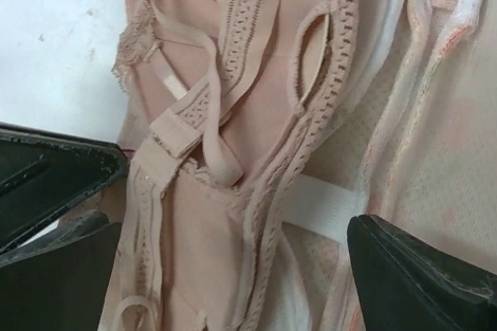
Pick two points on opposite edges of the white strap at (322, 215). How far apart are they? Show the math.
True size ≈ 2.2 cm
Edges: (317, 233), (333, 184)
Size in the image = √((333 - 317)² + (233 - 184)²) = 52 px
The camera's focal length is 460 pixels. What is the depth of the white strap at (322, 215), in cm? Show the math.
Depth = focal length · true size / size in the image = 460 · 2.2 / 52 = 19.5 cm
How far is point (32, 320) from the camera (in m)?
0.091
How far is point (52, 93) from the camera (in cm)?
36.6
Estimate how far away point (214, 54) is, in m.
0.200
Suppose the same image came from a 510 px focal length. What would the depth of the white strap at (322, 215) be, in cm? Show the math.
Depth = focal length · true size / size in the image = 510 · 2.2 / 52 = 21.6 cm
